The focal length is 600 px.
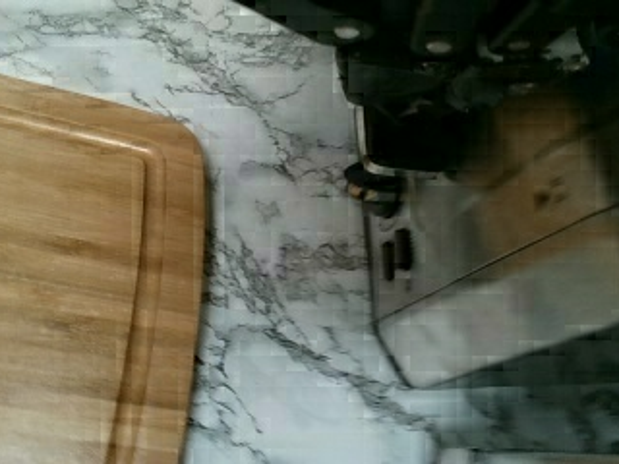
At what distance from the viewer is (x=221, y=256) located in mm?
272

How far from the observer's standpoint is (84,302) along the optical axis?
0.233 m

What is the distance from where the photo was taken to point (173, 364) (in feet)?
0.764

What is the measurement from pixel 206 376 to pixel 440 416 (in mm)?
107

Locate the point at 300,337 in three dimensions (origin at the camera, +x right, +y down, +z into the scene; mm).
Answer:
(-4, 47, 268)

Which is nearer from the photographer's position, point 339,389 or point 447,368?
point 447,368

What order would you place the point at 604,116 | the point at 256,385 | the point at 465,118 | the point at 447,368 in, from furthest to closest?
the point at 256,385 > the point at 447,368 > the point at 465,118 > the point at 604,116

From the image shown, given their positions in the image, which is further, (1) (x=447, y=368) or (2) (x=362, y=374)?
(2) (x=362, y=374)

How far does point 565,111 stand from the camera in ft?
0.482

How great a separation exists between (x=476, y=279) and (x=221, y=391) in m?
0.125

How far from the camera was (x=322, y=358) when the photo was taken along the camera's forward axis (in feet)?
0.877

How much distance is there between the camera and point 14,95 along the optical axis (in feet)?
0.832

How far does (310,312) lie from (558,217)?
0.480ft

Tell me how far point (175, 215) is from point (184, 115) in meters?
0.064

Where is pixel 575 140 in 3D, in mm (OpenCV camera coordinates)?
(64, -22, 144)

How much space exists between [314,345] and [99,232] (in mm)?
104

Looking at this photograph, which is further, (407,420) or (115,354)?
(407,420)

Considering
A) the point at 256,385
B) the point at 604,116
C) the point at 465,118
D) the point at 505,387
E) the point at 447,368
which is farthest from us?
the point at 505,387

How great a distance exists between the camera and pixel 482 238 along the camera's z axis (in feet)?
0.578

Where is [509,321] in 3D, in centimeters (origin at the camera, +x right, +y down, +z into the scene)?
(5.9, 2.6, 17.6)

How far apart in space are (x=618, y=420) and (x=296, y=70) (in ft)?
0.782

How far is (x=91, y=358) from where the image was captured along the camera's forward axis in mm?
227

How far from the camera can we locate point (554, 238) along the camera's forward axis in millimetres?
148
